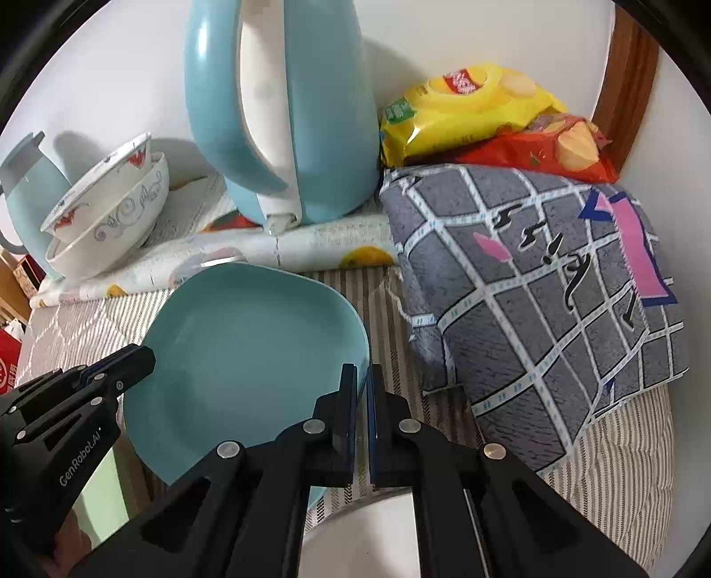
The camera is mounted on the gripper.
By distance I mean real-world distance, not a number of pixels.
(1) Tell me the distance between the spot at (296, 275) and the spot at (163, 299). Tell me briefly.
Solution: Around 5.5 inches.
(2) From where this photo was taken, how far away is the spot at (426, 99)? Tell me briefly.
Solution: About 7.7 inches.
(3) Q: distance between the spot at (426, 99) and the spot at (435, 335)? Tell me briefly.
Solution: Close to 8.3 inches.
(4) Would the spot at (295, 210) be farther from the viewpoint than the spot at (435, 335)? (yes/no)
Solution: yes
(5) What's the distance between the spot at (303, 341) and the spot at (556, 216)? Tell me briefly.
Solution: It's about 7.1 inches.
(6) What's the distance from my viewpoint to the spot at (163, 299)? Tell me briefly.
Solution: Approximately 7.7 inches.
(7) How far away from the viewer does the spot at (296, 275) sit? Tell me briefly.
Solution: Close to 6.4 inches.
